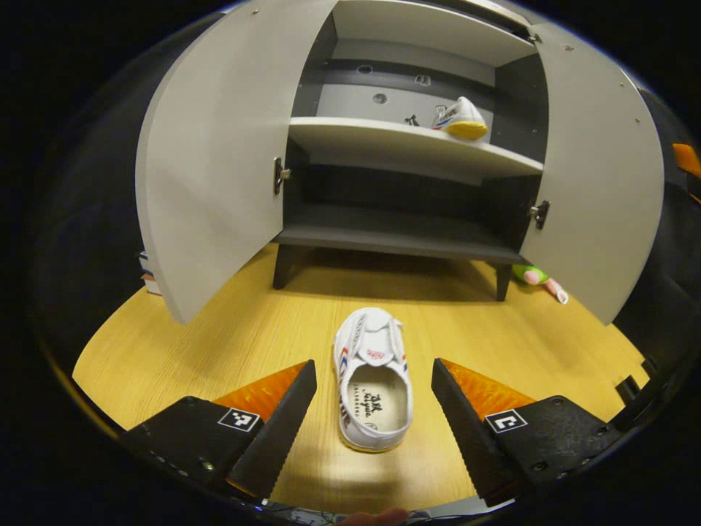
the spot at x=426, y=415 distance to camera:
21.6 centimetres
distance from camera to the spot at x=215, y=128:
15.9 centimetres
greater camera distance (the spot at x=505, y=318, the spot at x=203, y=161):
the spot at x=505, y=318
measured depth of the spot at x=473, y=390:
9.4 centimetres
